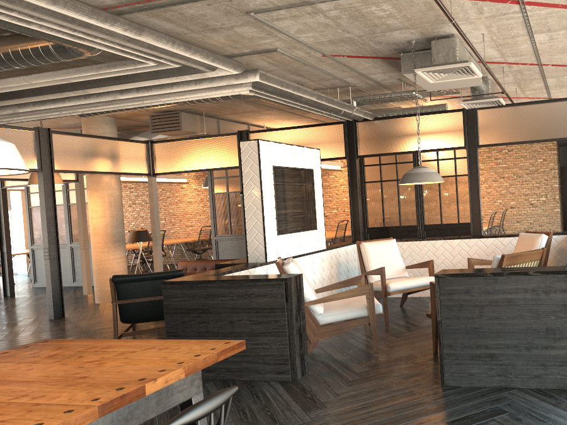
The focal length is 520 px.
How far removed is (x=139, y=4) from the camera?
482cm

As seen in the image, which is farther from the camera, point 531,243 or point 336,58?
point 336,58

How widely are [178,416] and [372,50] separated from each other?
492 centimetres

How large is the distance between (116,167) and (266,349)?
635cm

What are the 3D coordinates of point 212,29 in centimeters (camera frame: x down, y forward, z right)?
(-172, 537, -63)

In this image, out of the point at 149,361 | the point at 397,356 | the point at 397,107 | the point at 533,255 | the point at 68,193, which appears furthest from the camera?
the point at 68,193

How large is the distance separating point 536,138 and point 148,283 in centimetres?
532

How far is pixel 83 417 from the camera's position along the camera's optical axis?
1.84m

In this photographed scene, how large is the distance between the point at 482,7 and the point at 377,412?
3554 mm

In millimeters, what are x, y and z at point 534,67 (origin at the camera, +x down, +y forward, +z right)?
(-1994, 6490, 3296)

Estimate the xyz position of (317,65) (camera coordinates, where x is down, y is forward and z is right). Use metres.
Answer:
(-1.80, 6.58, 0.41)

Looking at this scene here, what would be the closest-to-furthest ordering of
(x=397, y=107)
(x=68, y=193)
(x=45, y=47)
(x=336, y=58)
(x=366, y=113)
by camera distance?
1. (x=45, y=47)
2. (x=336, y=58)
3. (x=366, y=113)
4. (x=397, y=107)
5. (x=68, y=193)

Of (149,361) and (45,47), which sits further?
(45,47)

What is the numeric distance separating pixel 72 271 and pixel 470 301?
11.1 m

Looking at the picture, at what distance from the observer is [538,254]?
396 cm

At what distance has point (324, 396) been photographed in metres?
3.85

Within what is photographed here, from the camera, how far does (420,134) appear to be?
7913mm

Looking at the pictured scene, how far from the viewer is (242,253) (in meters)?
11.0

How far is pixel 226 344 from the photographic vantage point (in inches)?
97.3

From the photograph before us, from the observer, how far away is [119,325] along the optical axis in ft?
25.5

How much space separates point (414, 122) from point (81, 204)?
663cm

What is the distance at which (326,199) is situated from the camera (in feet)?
46.3

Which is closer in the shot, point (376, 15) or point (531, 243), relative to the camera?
point (376, 15)
